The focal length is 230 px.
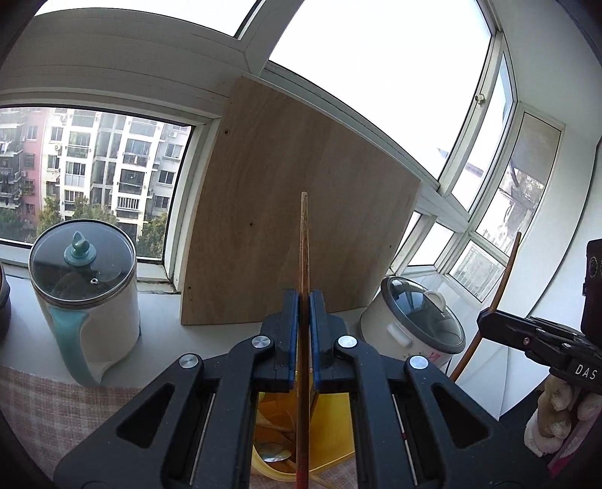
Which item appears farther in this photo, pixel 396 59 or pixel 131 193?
pixel 396 59

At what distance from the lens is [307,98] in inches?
14.76

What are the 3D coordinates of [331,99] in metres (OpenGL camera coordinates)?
(0.060, 0.279, -0.406)

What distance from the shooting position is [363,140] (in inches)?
15.77

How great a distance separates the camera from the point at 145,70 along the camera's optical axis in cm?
18.6

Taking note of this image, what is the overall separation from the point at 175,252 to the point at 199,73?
31.3 cm

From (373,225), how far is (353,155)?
188 millimetres

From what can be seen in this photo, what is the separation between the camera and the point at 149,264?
0.40m

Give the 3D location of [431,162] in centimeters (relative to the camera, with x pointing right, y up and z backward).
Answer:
(49.9, 28.9, -75.6)

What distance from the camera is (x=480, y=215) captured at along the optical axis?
124.2 centimetres

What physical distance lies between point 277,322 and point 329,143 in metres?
0.34

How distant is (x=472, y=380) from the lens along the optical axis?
0.51m

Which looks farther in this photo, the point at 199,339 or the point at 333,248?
the point at 333,248

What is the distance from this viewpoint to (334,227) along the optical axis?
0.45m

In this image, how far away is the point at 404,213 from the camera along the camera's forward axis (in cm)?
58.2

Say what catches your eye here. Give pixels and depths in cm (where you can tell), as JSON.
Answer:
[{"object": "yellow cup", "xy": [327, 418], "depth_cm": 23.4}, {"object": "wooden board", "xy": [297, 210]}, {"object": "checked cloth", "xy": [57, 406]}]

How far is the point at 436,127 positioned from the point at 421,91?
180mm

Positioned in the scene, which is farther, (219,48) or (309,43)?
(309,43)
